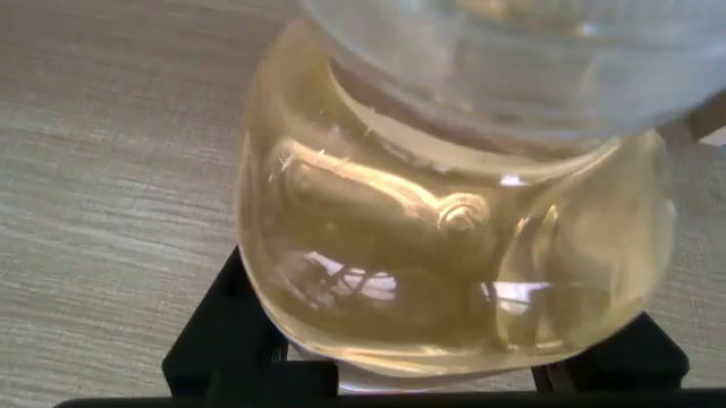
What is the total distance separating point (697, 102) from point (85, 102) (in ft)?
1.101

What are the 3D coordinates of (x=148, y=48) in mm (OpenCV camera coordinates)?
(-123, -88, 211)

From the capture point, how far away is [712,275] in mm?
177

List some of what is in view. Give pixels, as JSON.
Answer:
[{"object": "bottle", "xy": [454, 227]}]

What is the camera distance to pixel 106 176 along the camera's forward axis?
0.583 feet

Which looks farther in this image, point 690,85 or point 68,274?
point 690,85

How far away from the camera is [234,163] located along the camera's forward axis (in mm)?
186

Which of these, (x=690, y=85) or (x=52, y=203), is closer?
(x=52, y=203)

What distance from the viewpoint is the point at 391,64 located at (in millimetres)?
224

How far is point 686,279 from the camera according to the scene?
176 mm

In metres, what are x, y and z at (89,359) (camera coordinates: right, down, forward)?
(-0.109, 0.064, 0.146)

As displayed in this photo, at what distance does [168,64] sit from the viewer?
20.8cm

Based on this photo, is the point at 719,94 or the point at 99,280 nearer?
the point at 99,280

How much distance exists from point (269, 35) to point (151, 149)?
98 millimetres

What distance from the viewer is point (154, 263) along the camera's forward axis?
0.536 ft

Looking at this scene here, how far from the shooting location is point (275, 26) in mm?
227

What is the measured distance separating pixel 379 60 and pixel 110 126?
0.152 metres

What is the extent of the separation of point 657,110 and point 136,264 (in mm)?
287
